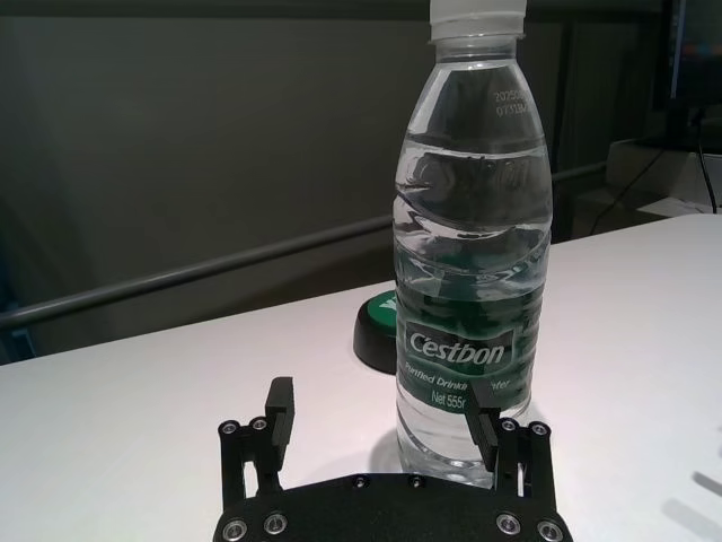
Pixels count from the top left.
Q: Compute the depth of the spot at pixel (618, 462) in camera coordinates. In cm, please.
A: Roughly 24.3 cm
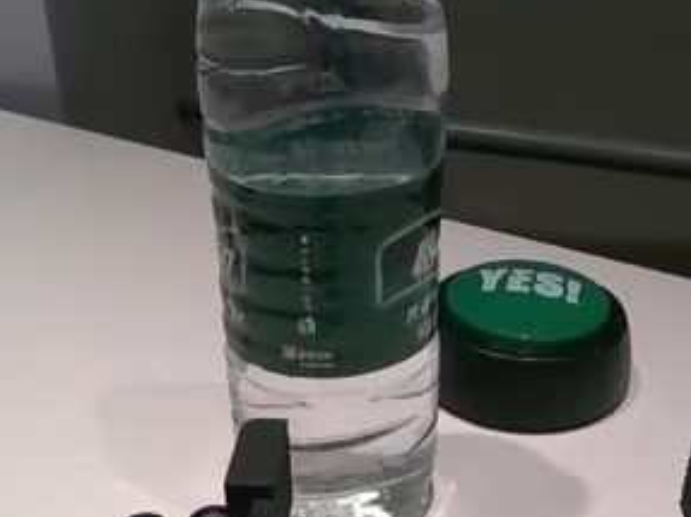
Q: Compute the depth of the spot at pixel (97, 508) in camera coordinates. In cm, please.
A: Roughly 31.5 cm
